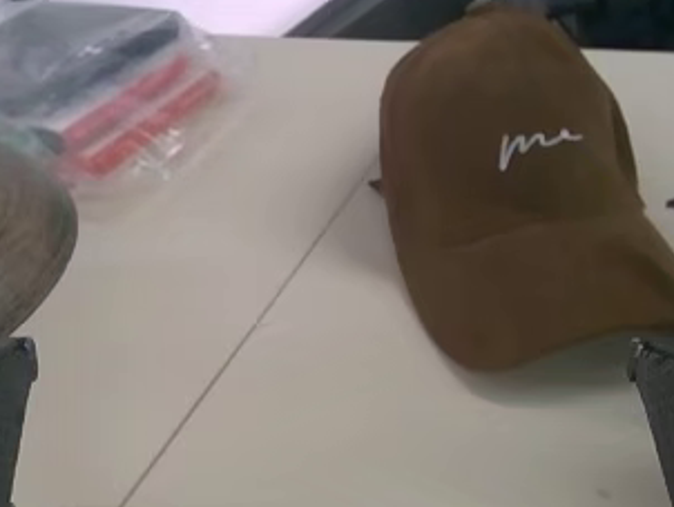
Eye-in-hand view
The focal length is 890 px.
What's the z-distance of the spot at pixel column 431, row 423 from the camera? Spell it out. Forty centimetres.
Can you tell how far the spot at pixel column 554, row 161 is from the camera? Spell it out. Forty-four centimetres.
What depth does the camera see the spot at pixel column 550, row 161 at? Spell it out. Forty-four centimetres.
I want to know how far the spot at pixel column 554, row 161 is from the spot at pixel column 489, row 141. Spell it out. Three centimetres.
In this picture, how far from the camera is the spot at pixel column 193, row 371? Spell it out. Forty-four centimetres.
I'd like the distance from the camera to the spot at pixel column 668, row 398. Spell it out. Ten centimetres.
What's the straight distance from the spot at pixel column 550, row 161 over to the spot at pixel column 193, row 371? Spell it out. Twenty centimetres.
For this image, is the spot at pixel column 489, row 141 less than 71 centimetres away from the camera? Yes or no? Yes.
